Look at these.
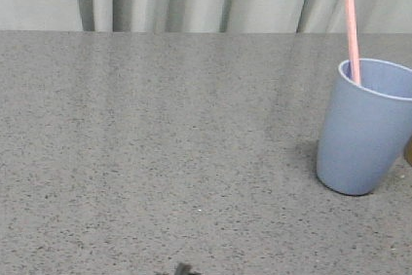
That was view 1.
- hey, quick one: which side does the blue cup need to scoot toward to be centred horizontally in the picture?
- Left.
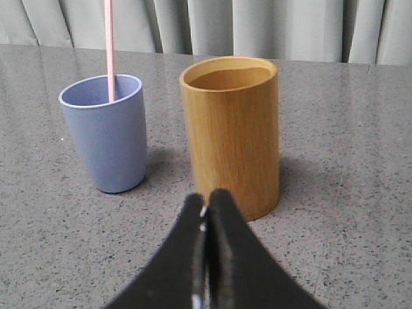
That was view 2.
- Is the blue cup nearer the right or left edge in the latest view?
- Left.
